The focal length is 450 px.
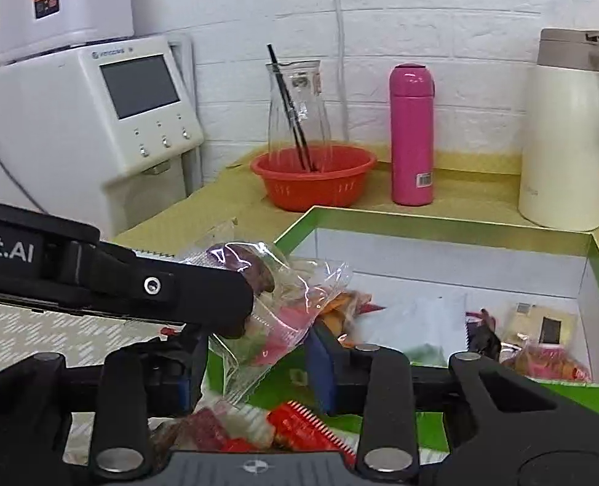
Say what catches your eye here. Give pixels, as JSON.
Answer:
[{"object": "white water dispenser", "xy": [108, 121]}, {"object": "green box", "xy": [593, 401]}]

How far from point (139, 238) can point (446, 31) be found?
534 millimetres

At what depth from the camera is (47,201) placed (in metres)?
0.776

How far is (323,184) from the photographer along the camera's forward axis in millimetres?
605

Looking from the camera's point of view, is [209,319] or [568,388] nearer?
[209,319]

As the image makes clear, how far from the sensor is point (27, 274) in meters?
0.080

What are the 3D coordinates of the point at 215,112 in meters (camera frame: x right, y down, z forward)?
(-0.156, -0.246, 0.829)

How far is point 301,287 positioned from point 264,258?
16mm

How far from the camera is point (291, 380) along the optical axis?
275mm

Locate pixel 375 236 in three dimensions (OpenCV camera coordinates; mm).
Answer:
(74, -6, 443)

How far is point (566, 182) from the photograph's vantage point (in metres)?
0.516

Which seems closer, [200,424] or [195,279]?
[195,279]

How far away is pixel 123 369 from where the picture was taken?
82 millimetres

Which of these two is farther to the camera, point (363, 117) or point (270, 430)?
point (363, 117)

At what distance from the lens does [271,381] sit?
283 millimetres

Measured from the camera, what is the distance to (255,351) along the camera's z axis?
0.135 metres

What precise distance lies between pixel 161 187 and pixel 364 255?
0.507 m

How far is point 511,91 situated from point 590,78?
6.13 inches
